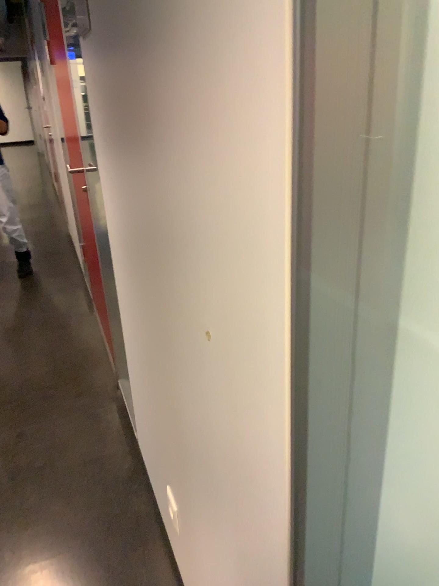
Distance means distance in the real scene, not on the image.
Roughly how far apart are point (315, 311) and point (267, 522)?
290 millimetres

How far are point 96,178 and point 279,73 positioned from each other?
1906 millimetres

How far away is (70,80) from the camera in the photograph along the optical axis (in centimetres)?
184

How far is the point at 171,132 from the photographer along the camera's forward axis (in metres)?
0.64

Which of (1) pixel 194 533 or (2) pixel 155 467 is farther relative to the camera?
(2) pixel 155 467

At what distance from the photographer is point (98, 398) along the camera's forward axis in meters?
2.35

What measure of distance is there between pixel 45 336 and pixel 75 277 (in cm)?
100

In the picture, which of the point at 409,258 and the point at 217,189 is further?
the point at 217,189

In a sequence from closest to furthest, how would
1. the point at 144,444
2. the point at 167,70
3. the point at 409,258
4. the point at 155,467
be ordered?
the point at 409,258
the point at 167,70
the point at 155,467
the point at 144,444

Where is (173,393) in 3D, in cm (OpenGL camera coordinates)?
(-9, -21, -95)

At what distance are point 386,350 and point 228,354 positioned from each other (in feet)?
0.72

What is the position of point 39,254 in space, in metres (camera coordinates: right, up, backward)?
(-1.62, 0.29, -4.41)

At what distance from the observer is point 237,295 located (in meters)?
0.50

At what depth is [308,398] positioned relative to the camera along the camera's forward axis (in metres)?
0.41

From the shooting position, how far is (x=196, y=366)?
2.40 ft

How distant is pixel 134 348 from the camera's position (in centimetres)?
134

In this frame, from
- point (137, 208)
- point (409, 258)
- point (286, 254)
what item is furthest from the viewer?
point (137, 208)

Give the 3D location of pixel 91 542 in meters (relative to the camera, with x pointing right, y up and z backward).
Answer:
(-0.42, -0.84, -1.60)

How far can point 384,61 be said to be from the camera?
0.35 meters

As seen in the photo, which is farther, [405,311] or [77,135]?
[77,135]

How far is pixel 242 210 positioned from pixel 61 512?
5.37ft

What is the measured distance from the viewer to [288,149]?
13.8 inches

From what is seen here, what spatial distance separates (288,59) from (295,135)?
0.05 meters
